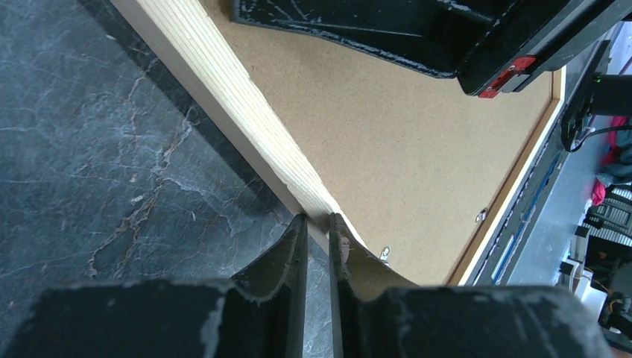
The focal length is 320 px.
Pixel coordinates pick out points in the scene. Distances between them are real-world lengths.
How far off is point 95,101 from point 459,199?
0.251m

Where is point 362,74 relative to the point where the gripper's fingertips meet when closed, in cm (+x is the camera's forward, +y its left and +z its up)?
(0.6, -2.2, 7.0)

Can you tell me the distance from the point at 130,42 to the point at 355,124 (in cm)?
9.9

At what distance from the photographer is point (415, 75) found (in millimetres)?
183

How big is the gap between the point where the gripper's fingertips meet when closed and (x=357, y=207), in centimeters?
3.6

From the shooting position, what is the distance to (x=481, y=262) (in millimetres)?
378

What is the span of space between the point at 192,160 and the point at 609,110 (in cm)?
62.3

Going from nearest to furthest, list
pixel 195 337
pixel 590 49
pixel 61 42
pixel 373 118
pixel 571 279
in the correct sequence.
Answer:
pixel 195 337 → pixel 61 42 → pixel 373 118 → pixel 590 49 → pixel 571 279

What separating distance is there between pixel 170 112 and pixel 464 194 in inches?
9.29

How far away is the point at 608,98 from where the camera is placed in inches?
19.14

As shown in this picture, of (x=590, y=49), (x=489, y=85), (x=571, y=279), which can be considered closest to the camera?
(x=489, y=85)

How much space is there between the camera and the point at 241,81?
10.6 cm

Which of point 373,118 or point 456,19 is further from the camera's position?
point 373,118

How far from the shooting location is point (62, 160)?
9.4 cm

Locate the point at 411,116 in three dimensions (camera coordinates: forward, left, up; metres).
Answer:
(0.190, -0.053, 0.037)

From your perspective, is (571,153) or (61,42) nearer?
(61,42)

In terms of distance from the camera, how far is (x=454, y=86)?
21.6 centimetres

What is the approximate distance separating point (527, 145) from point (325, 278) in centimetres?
28.9

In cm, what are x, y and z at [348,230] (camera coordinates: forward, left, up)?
(11.9, -1.0, -1.9)

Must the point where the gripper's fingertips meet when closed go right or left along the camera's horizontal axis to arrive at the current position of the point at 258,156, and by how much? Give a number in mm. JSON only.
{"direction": "left", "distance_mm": 21}

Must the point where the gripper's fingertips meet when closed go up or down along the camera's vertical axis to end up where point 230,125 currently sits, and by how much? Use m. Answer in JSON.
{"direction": "up", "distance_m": 0.038}

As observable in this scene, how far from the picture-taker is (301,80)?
0.133 metres

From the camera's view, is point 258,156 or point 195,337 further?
point 258,156

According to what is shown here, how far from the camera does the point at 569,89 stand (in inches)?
17.68

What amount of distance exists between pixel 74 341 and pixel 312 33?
0.102 m

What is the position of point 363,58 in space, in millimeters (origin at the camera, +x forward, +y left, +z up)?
(153, -20, 58)

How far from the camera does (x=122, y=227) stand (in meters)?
0.109
